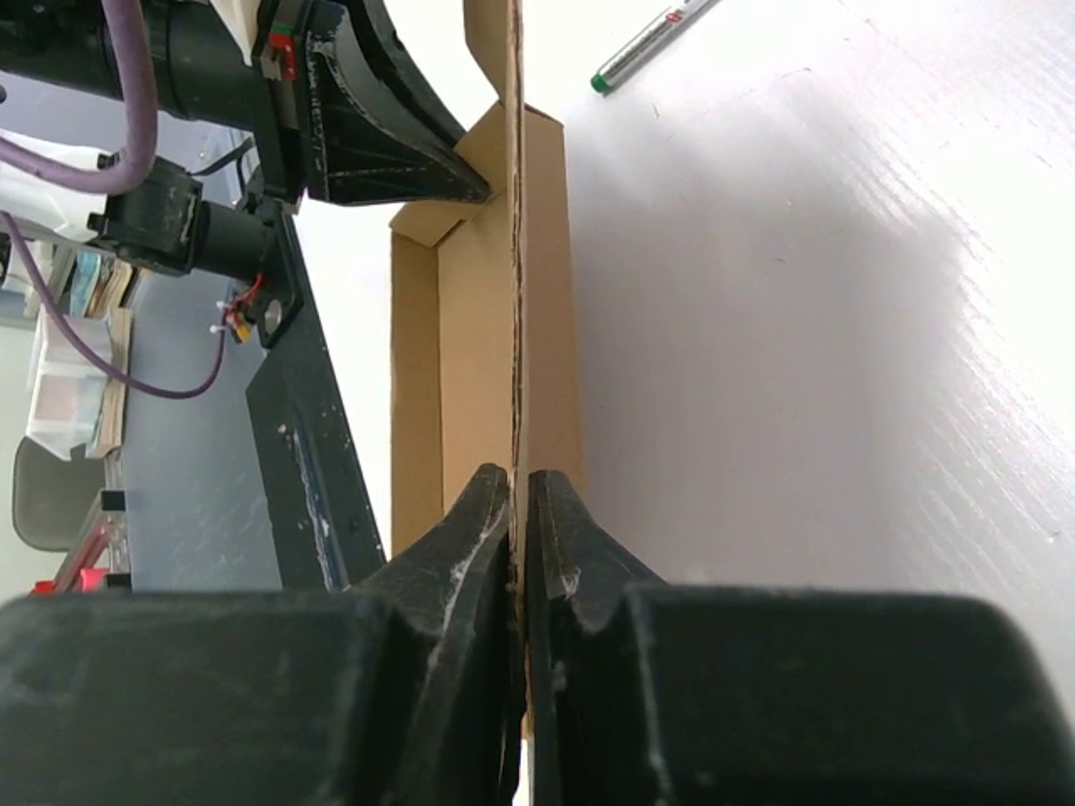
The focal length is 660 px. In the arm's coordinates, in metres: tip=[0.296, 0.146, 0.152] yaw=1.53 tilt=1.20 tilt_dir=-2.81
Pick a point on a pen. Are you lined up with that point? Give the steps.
Pen: pixel (635, 54)
Going straight down, the gripper lands at: (787, 496)
Gap right in the picture ≈ -0.058 m
Gap up in the picture ≈ 0.220 m
Picture right, in the arm's axes = (cos(yaw), sin(yaw)) = (cos(1.53), sin(1.53)) = (0.041, 0.999)
Picture up, in the arm's axes = (-sin(yaw), cos(yaw)) = (-0.999, 0.041)
Move = gap right * picture right + gap up * picture up = -0.058 * (0.041, 0.999) + 0.220 * (-0.999, 0.041) = (-0.222, -0.049) m
Goal = tip + move = (0.296, 0.146) + (-0.222, -0.049) = (0.074, 0.097) m
Length of the move = sqrt((-0.222)^2 + (-0.049)^2) = 0.227 m
Lined up (within 0.02 m)? 0.227 >= 0.02, so no
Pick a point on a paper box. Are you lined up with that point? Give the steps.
Paper box: pixel (476, 267)
Going straight down, the gripper lands at: (787, 496)
Gap right in the picture ≈ -0.146 m
Gap up in the picture ≈ 0.123 m
Picture right, in the arm's axes = (cos(yaw), sin(yaw)) = (cos(1.53), sin(1.53)) = (0.041, 0.999)
Picture up, in the arm's axes = (-sin(yaw), cos(yaw)) = (-0.999, 0.041)
Move = gap right * picture right + gap up * picture up = -0.146 * (0.041, 0.999) + 0.123 * (-0.999, 0.041) = (-0.129, -0.141) m
Goal = tip + move = (0.296, 0.146) + (-0.129, -0.141) = (0.167, 0.005) m
Length of the move = sqrt((-0.129)^2 + (-0.141)^2) = 0.191 m
Lined up (within 0.02 m)? 0.191 >= 0.02, so no
